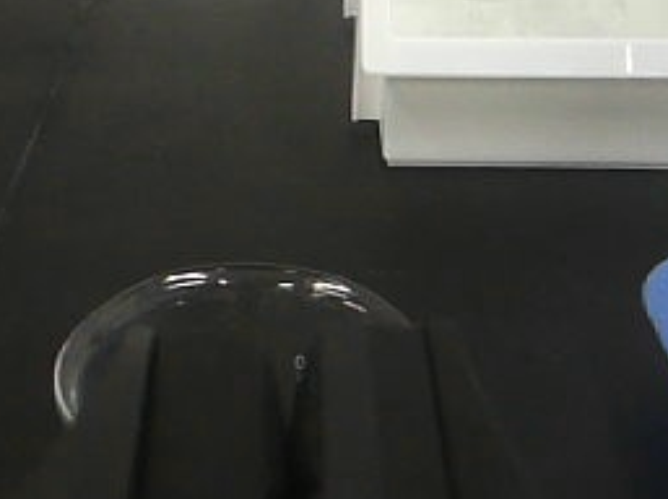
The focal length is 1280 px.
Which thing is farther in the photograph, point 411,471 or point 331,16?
point 331,16

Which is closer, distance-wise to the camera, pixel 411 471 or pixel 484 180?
pixel 411 471

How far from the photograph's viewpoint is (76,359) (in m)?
0.381

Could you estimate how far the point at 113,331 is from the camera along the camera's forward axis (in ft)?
1.304

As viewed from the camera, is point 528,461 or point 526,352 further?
point 526,352

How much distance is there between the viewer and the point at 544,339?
1.458 ft

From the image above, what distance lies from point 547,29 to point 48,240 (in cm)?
29.6

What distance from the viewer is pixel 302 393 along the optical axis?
10.4 centimetres

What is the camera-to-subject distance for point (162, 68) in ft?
2.111

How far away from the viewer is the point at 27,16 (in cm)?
70.5

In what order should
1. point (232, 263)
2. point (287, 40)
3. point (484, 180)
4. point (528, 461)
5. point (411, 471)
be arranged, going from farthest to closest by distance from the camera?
point (287, 40)
point (484, 180)
point (232, 263)
point (528, 461)
point (411, 471)

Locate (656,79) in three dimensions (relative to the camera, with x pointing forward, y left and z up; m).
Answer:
(0.508, -0.128, 0.068)

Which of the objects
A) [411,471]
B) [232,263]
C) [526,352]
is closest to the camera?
[411,471]

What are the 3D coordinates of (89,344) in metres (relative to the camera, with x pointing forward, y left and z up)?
(0.390, 0.074, -0.029)

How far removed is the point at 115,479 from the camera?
91 millimetres

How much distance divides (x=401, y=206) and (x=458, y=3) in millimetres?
206

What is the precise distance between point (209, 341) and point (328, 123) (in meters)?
0.484

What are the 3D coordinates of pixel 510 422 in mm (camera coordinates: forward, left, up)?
(405, -54, -53)

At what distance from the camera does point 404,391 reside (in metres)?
0.102

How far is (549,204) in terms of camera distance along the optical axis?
0.525 metres

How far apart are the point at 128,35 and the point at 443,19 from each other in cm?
17.1

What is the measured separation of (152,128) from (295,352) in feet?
0.732
